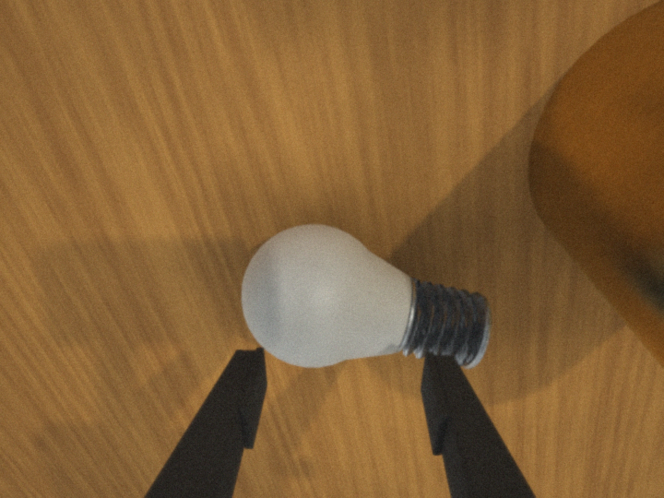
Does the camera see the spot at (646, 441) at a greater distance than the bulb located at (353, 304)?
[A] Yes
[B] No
[A] Yes
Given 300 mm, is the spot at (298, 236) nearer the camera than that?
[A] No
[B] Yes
[B] Yes
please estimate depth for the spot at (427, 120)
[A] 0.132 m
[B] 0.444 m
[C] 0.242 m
[A] 0.132 m
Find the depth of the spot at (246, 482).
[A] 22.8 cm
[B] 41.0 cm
[A] 22.8 cm
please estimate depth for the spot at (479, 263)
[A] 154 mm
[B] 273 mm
[A] 154 mm
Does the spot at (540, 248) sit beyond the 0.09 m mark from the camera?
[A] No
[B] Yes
[B] Yes
